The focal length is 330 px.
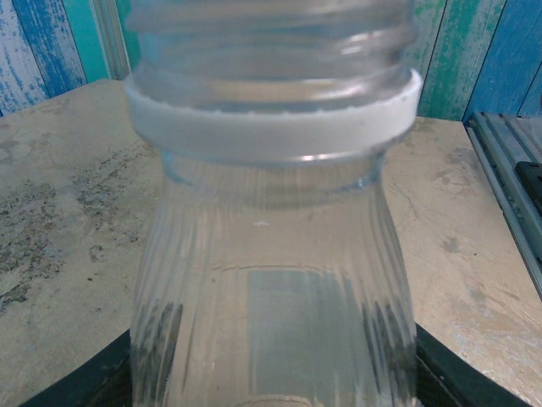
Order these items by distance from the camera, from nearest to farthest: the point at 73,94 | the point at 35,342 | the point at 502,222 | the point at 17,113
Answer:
the point at 35,342 → the point at 502,222 → the point at 17,113 → the point at 73,94

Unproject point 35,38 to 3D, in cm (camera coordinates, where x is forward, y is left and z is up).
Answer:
(56.4, 40.8, 28.5)

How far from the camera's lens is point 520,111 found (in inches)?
22.31

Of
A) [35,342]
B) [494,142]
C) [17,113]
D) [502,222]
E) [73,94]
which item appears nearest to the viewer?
[35,342]

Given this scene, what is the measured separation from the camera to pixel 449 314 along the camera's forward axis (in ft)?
0.779

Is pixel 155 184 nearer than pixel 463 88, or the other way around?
pixel 155 184

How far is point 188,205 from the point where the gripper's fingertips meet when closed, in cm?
19.6

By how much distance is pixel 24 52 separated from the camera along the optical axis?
0.551 m

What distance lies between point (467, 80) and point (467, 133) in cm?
11.1

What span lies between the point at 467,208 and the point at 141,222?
33.2cm

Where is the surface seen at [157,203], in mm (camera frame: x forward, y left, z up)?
(338, 117, 0)

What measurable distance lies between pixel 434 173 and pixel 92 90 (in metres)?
0.620

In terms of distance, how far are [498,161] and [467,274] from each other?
25.3cm

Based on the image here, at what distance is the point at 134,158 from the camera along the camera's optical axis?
0.414 m

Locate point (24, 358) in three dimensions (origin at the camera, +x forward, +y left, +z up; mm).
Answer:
(204, 155, -96)

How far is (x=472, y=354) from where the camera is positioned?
0.694 feet

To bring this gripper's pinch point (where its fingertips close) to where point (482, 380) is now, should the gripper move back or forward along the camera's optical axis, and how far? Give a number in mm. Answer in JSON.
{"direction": "back", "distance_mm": 40}

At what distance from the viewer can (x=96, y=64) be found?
2.276ft

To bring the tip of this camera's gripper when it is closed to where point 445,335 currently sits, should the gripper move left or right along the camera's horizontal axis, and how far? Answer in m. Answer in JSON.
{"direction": "right", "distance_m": 0.117}

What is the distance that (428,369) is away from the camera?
0.060 m

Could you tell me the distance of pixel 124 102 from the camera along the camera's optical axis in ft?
1.904

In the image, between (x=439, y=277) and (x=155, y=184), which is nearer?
(x=439, y=277)

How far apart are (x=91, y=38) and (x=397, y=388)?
2.664 feet

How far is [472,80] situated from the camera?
0.558 metres

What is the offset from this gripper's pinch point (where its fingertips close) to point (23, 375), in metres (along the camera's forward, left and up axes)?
(0.100, 0.150, -0.069)

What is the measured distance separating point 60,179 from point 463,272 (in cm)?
42.1
